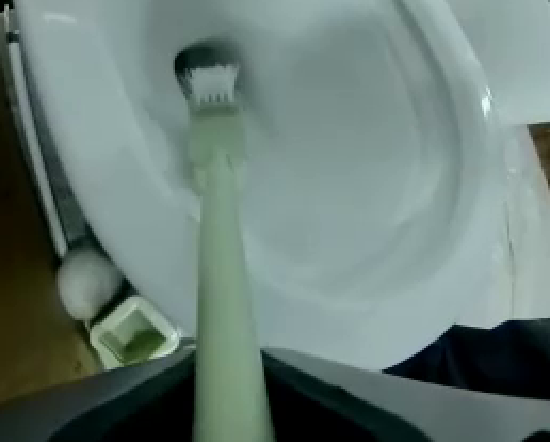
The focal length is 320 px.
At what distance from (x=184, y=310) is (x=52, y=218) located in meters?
0.40

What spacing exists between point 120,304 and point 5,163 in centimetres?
23.2

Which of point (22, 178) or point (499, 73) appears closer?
point (22, 178)

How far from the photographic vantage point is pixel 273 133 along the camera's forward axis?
0.37 metres

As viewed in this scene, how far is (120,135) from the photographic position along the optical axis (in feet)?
0.43

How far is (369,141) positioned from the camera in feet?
1.07

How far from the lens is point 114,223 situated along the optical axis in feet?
0.41

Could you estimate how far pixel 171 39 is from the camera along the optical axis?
299mm

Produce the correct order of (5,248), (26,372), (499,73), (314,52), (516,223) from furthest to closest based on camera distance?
(516,223) > (499,73) > (314,52) > (5,248) > (26,372)

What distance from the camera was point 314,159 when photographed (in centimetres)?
34.7

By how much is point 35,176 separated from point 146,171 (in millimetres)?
412

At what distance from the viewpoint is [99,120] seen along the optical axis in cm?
12.7

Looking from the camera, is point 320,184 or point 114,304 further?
point 114,304

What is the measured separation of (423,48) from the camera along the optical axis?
10.89 inches

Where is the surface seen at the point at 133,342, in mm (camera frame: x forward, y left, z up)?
(440, 207, -187)

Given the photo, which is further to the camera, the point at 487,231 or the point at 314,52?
the point at 314,52

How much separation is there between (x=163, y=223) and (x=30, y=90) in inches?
19.35

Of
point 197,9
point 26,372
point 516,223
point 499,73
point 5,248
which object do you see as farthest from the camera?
point 516,223

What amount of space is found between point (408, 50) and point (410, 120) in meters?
0.07

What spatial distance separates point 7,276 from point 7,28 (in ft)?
1.60

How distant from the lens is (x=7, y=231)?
25.3cm

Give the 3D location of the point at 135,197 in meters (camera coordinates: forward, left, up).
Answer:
(0.131, 0.061, 0.010)

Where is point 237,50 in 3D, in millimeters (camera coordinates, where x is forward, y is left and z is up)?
(365, 42, 211)
